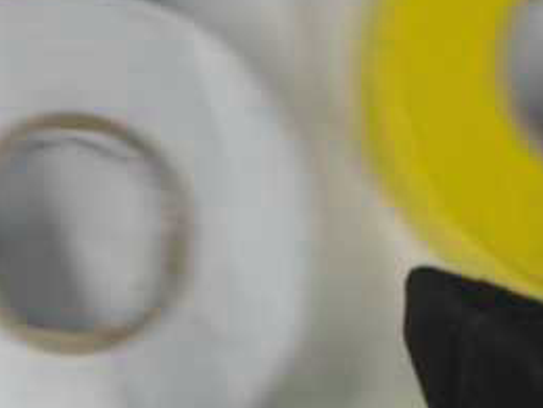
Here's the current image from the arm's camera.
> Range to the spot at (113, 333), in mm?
Approximately 214 millimetres
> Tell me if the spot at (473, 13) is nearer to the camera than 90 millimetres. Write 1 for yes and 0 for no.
0
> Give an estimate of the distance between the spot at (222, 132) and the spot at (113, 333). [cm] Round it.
Approximately 4 centimetres
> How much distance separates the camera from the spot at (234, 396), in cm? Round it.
Approximately 23 centimetres
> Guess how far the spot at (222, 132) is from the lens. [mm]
Approximately 233 millimetres
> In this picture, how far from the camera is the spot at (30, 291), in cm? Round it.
Approximately 21 centimetres
